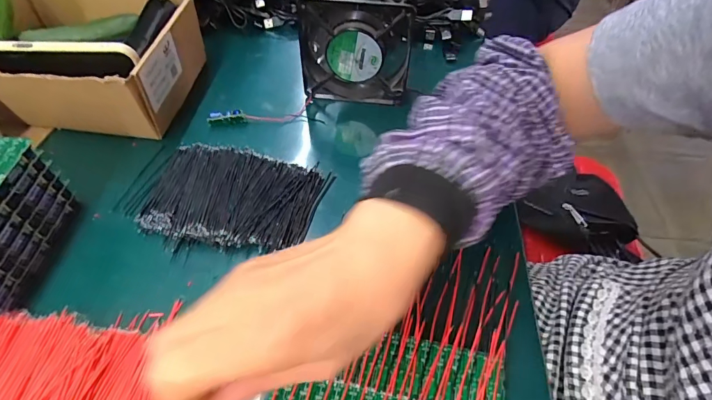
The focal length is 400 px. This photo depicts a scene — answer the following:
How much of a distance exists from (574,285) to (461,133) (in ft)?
0.80

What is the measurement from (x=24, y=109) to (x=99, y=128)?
0.230 ft

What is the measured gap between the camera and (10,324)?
291 mm

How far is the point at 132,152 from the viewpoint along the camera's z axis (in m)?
0.43

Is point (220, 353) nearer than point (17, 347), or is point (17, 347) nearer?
point (220, 353)

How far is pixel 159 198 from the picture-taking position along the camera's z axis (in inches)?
14.51

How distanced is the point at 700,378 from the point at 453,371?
0.442 ft

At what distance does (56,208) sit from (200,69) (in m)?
0.24

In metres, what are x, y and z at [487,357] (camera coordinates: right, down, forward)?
(0.092, 0.110, 0.278)

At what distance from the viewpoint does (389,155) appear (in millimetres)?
260

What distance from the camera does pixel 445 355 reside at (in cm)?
27.9

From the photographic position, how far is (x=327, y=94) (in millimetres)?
478

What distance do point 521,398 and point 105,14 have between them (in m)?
0.59

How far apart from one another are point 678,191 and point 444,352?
48.21 inches

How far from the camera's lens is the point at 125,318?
0.32 meters

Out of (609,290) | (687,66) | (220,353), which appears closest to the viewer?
(220,353)

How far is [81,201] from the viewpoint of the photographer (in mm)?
380

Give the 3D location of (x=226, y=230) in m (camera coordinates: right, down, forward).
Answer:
(-0.112, 0.026, 0.343)

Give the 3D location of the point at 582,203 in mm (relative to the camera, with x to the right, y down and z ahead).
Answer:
(340, 6, 598)

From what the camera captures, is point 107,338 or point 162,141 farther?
point 162,141

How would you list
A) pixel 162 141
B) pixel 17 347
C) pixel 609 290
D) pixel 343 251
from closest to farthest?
pixel 343 251, pixel 17 347, pixel 609 290, pixel 162 141

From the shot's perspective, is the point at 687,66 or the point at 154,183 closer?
the point at 687,66

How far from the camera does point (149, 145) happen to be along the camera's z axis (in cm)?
43.0
